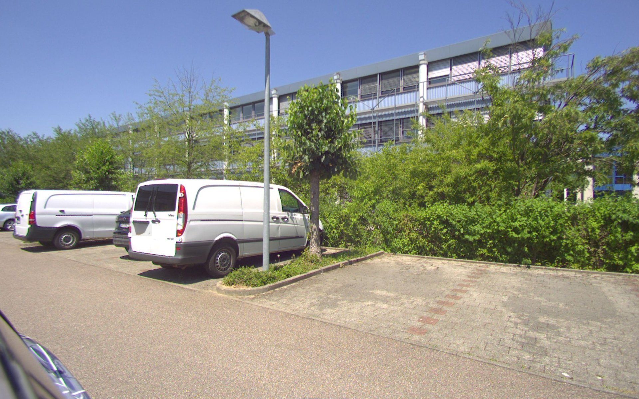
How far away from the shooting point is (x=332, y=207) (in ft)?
34.3

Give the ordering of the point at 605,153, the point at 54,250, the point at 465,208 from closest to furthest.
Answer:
the point at 465,208 → the point at 605,153 → the point at 54,250

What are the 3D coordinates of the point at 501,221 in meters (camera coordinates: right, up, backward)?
(4.17, -0.50, -7.41)

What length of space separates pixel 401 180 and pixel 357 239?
8.08 feet

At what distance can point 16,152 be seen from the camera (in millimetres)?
26890

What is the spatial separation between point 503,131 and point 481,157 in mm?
957

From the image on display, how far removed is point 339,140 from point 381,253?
374 cm

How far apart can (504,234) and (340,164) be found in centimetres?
403

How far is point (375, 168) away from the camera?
11694mm

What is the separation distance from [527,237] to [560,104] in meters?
3.50

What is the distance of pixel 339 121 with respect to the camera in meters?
6.88

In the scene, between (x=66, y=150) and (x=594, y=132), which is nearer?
(x=594, y=132)

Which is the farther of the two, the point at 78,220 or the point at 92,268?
the point at 78,220

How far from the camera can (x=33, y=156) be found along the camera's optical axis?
27583mm

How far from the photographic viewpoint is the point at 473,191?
9146 millimetres

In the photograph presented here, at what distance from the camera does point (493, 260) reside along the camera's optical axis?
7833 mm

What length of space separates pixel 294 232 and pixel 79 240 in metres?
7.71

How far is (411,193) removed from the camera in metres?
10.1

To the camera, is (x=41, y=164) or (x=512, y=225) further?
(x=41, y=164)

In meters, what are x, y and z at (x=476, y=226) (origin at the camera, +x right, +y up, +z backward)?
(3.77, -0.64, -7.75)

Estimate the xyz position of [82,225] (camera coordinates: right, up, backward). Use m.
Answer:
(-7.61, -0.86, -10.86)

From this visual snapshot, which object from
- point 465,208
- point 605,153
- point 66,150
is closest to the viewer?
point 465,208

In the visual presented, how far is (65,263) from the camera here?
808 centimetres
